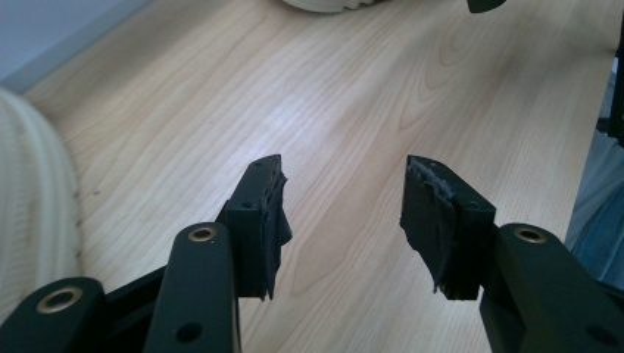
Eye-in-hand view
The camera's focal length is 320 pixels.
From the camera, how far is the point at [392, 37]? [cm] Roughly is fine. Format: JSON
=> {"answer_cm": 25}
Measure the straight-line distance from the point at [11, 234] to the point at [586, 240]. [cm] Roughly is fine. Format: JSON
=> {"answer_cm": 34}
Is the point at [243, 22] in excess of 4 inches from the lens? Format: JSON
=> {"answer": true}
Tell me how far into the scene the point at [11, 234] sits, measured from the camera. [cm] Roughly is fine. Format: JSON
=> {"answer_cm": 15}
